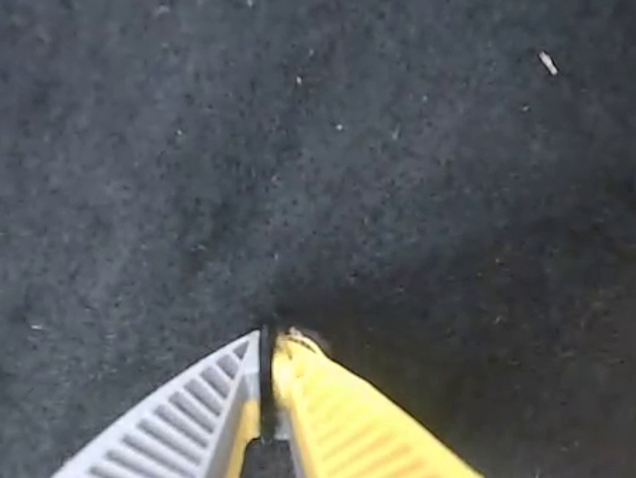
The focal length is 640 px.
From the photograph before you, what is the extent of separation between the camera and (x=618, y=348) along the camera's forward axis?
126 millimetres

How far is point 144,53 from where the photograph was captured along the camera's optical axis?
0.111 meters

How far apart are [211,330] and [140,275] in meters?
0.017

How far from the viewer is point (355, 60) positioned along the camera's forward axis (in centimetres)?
11.3

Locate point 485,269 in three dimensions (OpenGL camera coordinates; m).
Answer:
(0.031, -0.006, -0.122)

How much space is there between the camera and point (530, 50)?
113 millimetres

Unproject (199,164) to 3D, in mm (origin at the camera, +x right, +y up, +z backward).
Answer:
(-21, 13, -116)

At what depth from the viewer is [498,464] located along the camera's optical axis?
13.2 centimetres

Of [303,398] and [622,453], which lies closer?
[303,398]

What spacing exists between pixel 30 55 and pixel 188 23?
0.028 m

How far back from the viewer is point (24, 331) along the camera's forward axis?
4.80 inches

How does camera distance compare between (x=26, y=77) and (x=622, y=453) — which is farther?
(x=622, y=453)

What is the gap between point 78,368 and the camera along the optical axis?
0.124 m

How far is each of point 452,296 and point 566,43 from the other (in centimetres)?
4.9

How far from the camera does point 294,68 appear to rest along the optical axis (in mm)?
113

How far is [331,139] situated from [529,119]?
35 millimetres

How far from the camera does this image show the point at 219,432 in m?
0.096

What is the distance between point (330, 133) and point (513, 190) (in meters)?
0.035

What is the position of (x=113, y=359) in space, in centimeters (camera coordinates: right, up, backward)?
(-4.0, -2.3, -12.3)

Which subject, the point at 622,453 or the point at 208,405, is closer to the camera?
the point at 208,405
